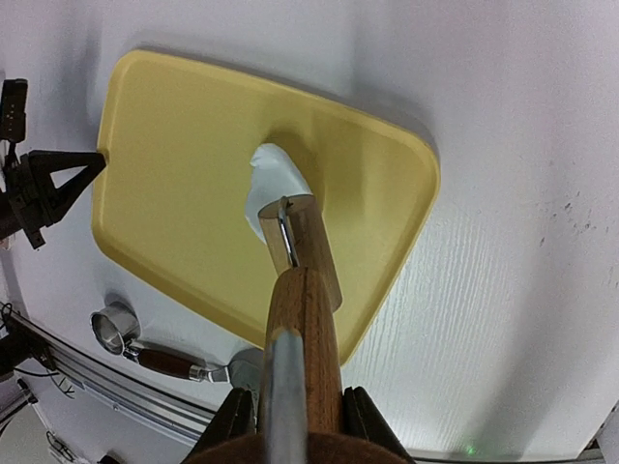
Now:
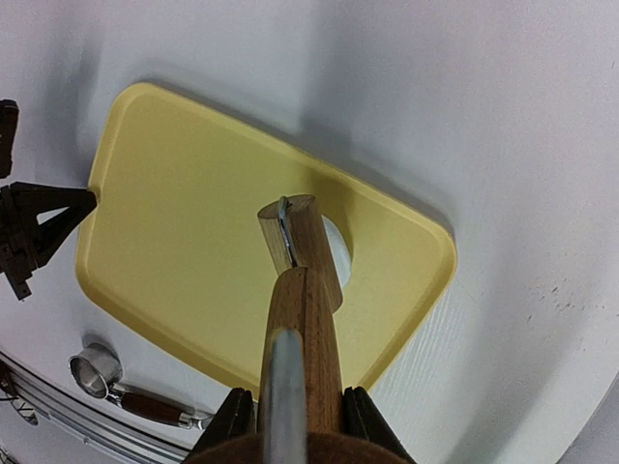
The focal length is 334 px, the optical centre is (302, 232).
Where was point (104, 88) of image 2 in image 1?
[106, 64]
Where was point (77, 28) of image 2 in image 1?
[81, 20]
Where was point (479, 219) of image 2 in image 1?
[461, 126]
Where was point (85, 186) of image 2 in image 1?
[94, 149]
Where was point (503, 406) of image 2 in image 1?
[527, 352]
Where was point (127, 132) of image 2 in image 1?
[126, 97]
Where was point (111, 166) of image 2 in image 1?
[116, 129]
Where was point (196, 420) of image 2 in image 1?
[206, 372]
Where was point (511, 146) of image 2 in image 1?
[483, 47]
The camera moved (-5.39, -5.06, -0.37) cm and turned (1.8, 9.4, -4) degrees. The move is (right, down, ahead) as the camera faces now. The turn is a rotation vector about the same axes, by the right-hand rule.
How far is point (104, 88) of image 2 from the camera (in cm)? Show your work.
Same point in image 1: (106, 64)
Lens distortion: too large to triangulate
Estimated depth ≈ 24.8 cm
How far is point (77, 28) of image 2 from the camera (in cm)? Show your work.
Same point in image 1: (81, 20)
Lens distortion: too large to triangulate
Estimated depth ≈ 23.7 cm
